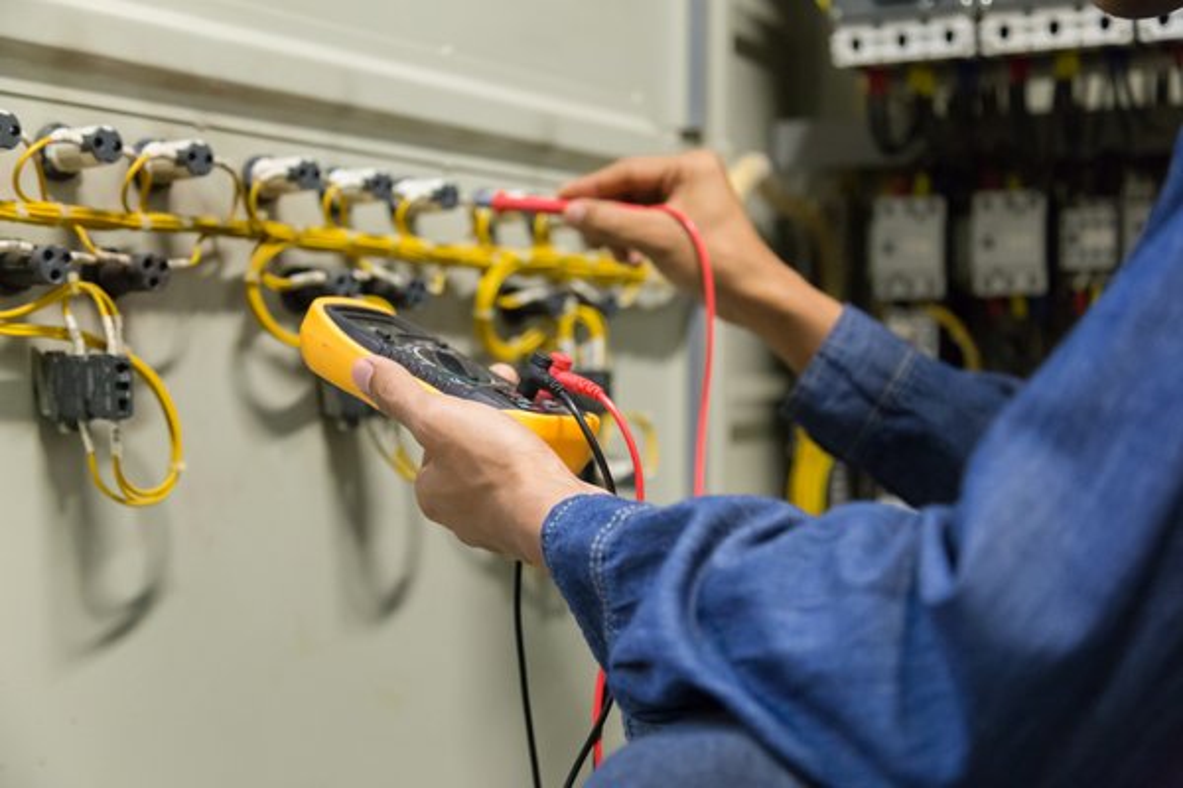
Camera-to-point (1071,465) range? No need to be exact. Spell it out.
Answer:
Ninety-one centimetres
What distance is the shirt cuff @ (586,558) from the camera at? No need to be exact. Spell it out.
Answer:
One hundred centimetres
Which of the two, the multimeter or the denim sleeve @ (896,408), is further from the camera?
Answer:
The denim sleeve
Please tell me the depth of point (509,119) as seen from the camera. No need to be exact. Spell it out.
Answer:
One hundred forty-six centimetres
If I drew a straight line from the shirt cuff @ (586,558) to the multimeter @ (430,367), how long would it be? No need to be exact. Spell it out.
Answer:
Nineteen centimetres
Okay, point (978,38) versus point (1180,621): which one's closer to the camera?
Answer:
Point (1180,621)
